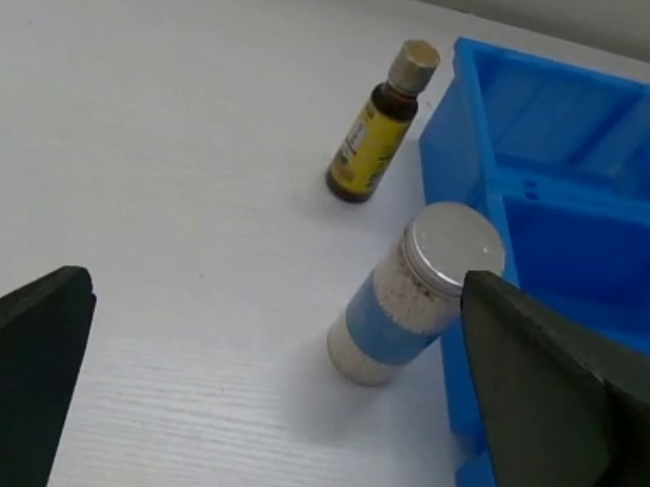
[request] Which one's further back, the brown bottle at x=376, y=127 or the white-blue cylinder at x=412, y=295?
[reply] The brown bottle is further.
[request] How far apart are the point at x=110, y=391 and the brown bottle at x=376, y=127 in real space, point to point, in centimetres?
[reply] Roughly 26.0 centimetres in a straight line.
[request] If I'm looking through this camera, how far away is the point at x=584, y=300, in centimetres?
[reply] 57.6 centimetres, roughly.
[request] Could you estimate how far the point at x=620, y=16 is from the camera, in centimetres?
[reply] I'd estimate 78.8 centimetres.
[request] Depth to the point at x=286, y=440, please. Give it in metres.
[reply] 0.436 metres, roughly.
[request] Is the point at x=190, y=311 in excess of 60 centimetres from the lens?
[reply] no
